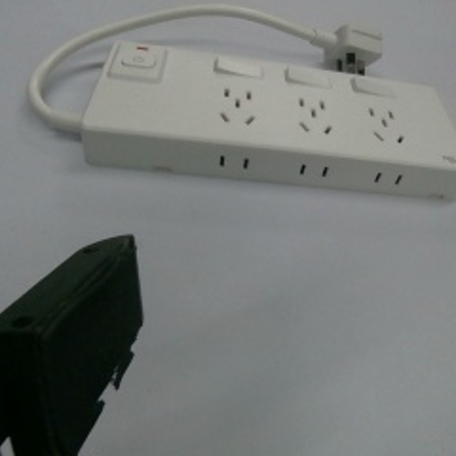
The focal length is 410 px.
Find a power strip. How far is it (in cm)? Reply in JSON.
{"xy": [280, 133], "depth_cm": 22.2}
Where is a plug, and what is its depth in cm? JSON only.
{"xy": [352, 48], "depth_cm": 29.3}
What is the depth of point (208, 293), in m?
0.18
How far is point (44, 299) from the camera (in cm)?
6.6
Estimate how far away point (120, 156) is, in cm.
21.3
